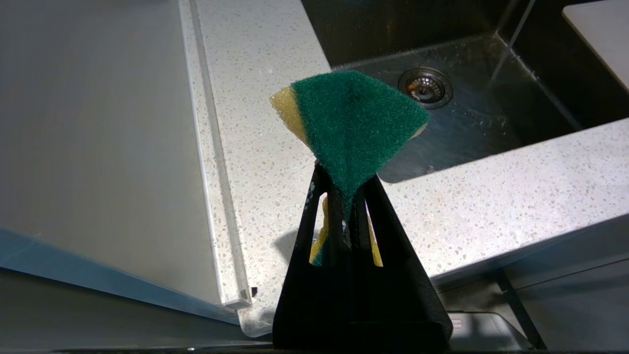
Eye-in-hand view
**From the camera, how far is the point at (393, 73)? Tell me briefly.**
58.5cm from the camera.

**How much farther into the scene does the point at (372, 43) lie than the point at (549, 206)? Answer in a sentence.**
The point at (372, 43) is farther by 29.9cm.

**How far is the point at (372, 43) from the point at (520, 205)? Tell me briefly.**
About 40.5cm apart.

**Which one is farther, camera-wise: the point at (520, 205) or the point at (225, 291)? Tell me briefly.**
the point at (520, 205)

